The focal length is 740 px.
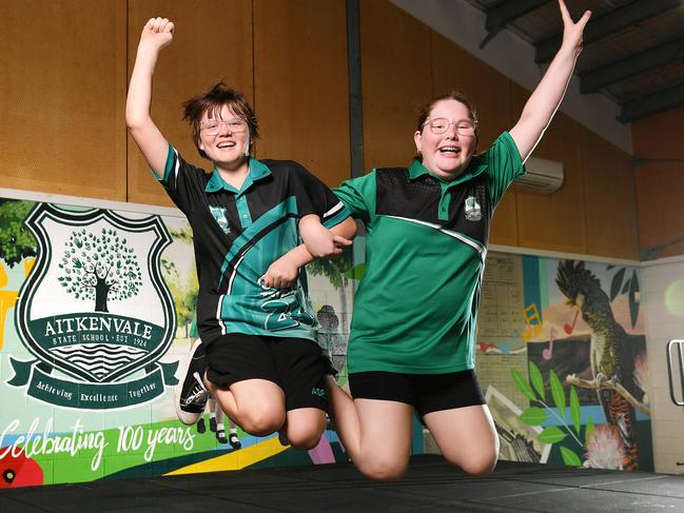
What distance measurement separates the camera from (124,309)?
512 cm

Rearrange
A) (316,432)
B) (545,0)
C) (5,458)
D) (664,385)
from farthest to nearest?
(664,385), (545,0), (5,458), (316,432)

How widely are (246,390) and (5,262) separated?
3230 millimetres

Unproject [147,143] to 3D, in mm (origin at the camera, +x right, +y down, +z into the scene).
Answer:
(-569, -329, 2170)

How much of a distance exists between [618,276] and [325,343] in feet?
13.9

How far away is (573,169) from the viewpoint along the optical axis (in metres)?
8.41

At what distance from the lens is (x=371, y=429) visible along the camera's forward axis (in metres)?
2.29

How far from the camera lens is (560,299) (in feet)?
26.0

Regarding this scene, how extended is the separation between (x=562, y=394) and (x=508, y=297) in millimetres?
1187

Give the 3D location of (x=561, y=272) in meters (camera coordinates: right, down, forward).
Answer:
(2.36, 0.17, 8.00)

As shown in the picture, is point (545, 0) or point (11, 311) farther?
point (545, 0)

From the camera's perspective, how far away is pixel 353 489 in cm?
427

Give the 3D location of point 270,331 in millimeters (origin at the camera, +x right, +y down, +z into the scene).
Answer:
(-207, 217, 2152)

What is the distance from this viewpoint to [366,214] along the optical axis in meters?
2.37

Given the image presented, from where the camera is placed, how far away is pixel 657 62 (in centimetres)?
786

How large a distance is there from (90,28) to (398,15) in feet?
9.95

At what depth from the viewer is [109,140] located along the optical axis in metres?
5.30

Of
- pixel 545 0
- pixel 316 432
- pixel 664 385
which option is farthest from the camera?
pixel 664 385

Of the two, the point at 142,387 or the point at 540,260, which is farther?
the point at 540,260

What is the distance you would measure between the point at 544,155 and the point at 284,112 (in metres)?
3.33

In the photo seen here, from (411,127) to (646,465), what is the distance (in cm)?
469

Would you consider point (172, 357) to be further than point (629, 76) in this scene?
No

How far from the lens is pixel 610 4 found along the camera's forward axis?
720 cm
